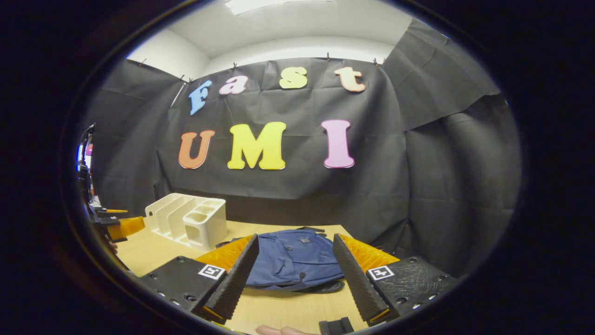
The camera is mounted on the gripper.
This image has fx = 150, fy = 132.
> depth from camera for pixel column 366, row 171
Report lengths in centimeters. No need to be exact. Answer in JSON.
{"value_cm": 74}
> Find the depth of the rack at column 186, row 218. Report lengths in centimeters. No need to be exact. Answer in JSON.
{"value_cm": 45}
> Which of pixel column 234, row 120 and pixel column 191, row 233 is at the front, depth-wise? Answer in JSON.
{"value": "pixel column 191, row 233"}
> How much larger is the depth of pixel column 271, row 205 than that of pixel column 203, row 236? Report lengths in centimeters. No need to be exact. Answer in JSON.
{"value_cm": 38}
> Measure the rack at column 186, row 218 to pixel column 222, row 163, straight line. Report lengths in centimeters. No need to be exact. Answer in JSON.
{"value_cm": 49}
